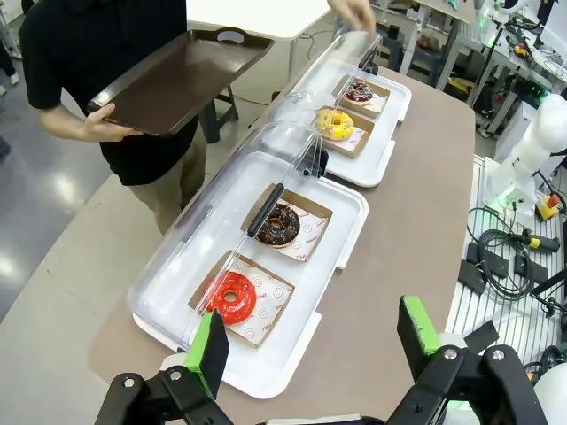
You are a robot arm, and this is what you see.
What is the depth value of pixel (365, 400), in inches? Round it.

20 in

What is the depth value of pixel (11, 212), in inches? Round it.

61 in

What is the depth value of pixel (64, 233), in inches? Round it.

62 in

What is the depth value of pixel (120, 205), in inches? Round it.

67 in

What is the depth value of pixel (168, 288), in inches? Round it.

22 in

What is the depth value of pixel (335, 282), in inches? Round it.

25 in

